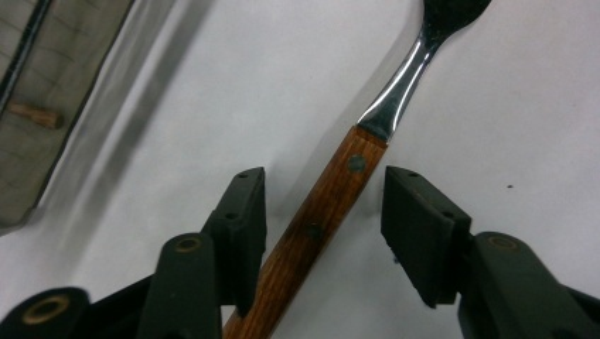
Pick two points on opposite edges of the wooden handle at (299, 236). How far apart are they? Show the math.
True span ≈ 1.4 cm
Edges: (287, 229), (322, 251)
Apparent span = √((322 - 287)² + (251 - 229)²) = 41 px
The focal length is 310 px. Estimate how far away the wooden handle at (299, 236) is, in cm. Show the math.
Depth = focal length · true span / apparent span = 310 · 1.4 / 41 = 10.6 cm
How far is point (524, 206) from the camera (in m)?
0.111
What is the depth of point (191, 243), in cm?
6.3
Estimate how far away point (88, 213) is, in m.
0.116
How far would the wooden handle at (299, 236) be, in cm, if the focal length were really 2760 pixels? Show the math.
Depth = focal length · true span / apparent span = 2760 · 1.4 / 41 = 94.2 cm
